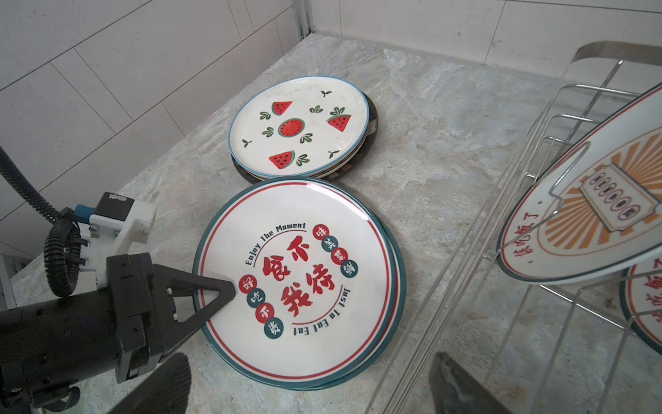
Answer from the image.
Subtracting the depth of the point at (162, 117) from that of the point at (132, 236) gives -26 cm.
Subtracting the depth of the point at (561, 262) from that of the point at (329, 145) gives 16 cm.
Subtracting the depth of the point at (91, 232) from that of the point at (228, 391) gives 4 cm.
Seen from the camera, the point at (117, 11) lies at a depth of 38 cm.
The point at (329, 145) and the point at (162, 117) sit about 36 cm from each other.
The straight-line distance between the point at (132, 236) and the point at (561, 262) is 34 cm.
